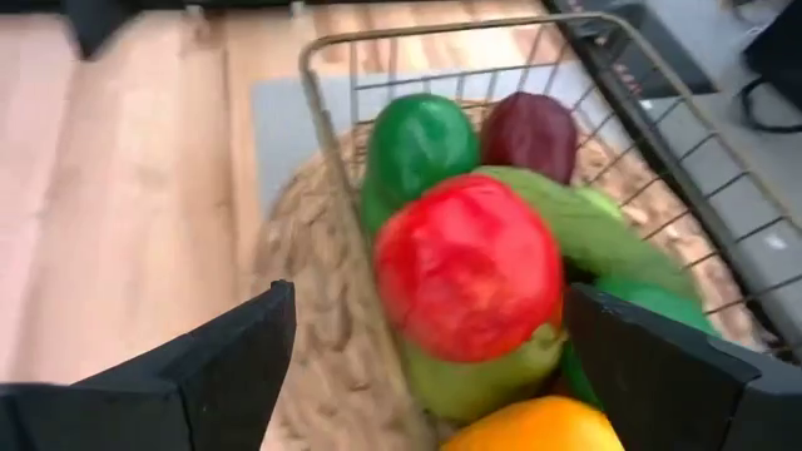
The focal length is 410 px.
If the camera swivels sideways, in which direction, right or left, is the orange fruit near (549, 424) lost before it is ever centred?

left

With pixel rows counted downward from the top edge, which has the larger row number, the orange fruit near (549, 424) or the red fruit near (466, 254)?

the orange fruit

